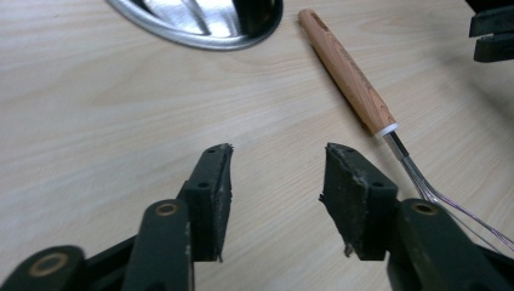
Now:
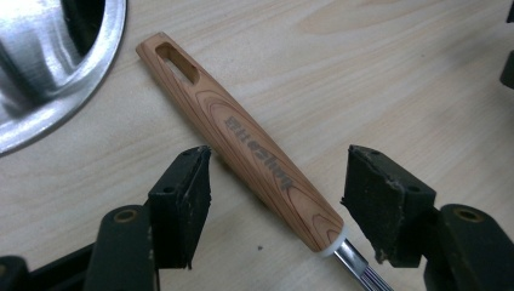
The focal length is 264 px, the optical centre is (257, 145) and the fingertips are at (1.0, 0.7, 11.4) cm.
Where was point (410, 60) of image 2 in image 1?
[418, 54]
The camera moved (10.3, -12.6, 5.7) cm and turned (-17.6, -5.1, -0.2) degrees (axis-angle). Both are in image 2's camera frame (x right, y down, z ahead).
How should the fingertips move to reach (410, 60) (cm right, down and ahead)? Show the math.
In image 1: (418, 54)
Lens distortion: small
With the camera's turn undone = (418, 54) rotated by (17.6, 5.1, 0.2) degrees = (488, -62)
Parallax in y = -62 - 60 = -122 px
Pixels from centre = -62 - 145 = -207 px
Depth = (focal length * move down - pixels from centre * move ahead) / parallax = (264 * (-12.6) - (-207) * 5.7) / (-122) = (-3326.4 - (-1179.9)) / (-122) = -2146.5 / (-122) = 17.6 cm
Right of the camera: about 10.3 cm
Down from the camera: about -5.8 cm
Offset = (right, down, depth) - fingertips = (10.3, -5.8, 17.6) - (1.0, 0.7, 11.4) = (9.3, -6.5, 6.2) cm
Is that point where the fingertips would close? no
